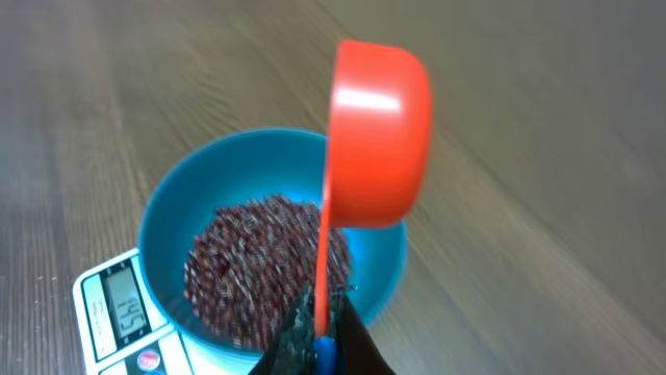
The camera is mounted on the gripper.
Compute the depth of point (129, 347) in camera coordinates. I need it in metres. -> That's 0.237 m.
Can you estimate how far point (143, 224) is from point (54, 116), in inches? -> 11.6 in
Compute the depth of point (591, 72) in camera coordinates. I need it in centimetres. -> 29.3 cm or so.
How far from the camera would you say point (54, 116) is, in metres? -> That's 0.386 m.
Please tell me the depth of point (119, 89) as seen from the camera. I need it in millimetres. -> Somewhere near 428 mm.
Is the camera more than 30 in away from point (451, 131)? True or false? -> False.
